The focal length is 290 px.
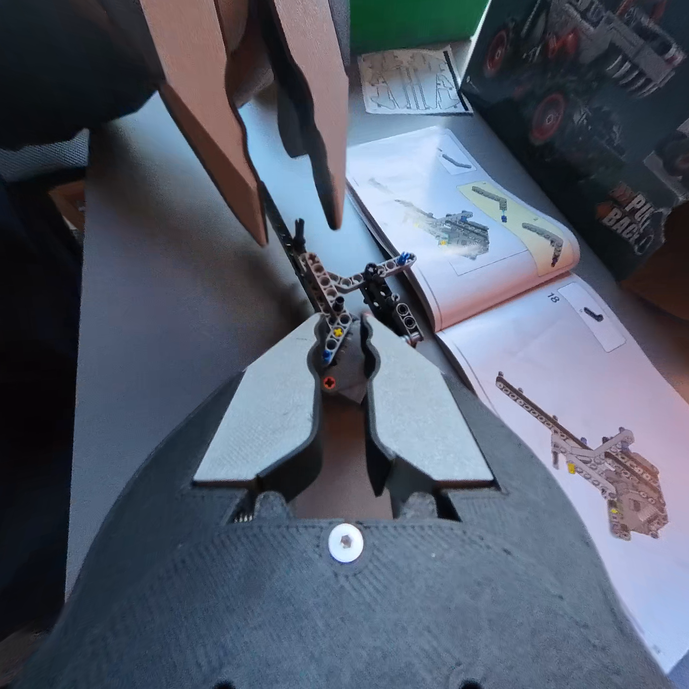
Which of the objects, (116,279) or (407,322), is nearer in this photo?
(407,322)

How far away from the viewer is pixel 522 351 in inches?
7.67

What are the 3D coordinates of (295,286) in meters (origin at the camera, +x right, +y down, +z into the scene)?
(-0.035, -0.041, 0.207)

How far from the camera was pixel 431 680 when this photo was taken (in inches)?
1.45

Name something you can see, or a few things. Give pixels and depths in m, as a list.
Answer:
- assembly [328,287]: 0.157 m
- green box [410,22]: 0.311 m
- sticker sheet [410,82]: 0.309 m
- dark set box [596,93]: 0.202 m

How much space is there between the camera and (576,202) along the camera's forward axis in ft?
0.78

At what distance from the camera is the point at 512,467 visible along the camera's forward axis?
0.07 m

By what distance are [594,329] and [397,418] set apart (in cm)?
20.7

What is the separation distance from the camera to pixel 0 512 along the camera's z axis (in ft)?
0.51

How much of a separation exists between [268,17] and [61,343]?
228 mm

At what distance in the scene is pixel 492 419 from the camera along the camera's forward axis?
0.08m

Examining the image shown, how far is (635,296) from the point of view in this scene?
22.1 cm

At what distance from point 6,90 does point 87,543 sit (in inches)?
11.70

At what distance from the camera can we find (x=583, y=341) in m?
0.20

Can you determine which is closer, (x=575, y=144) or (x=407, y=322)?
(x=407, y=322)

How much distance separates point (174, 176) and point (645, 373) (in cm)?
38.2

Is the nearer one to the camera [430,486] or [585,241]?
[430,486]

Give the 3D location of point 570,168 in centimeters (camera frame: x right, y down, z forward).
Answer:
(18.2, -14.1, 23.3)
